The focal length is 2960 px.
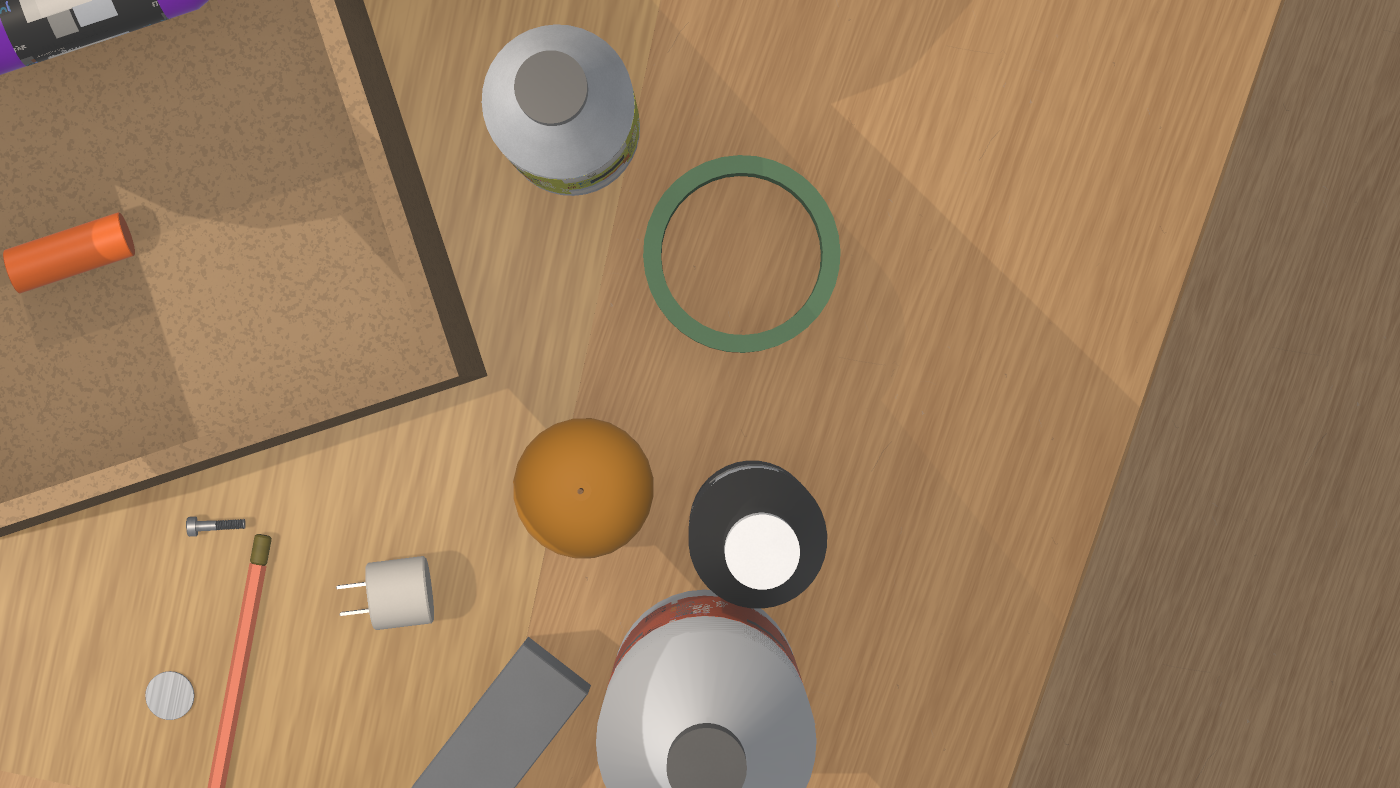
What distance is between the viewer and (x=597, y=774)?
1.415 meters

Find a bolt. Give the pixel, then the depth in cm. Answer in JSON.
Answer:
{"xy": [212, 525], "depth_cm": 140.7}

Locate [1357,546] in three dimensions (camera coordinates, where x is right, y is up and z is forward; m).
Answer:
(0.484, -0.112, 2.181)

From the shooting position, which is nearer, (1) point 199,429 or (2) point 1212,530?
(1) point 199,429

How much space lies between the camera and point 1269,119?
2.179 m

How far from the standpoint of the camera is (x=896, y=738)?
55.71 inches

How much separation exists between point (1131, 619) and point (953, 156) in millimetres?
841

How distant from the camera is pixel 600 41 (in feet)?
4.172

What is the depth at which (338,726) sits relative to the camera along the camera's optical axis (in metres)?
1.415

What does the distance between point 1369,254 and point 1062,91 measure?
832 millimetres

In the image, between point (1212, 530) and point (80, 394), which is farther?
point (1212, 530)

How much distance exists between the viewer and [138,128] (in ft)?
4.625

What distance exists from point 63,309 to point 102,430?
0.060 meters

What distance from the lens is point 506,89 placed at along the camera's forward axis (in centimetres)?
125.0

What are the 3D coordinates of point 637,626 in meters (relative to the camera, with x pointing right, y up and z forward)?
(-0.029, -0.107, 1.360)

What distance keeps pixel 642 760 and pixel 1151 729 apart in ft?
3.607

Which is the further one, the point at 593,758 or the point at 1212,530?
the point at 1212,530

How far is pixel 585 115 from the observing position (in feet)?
4.074
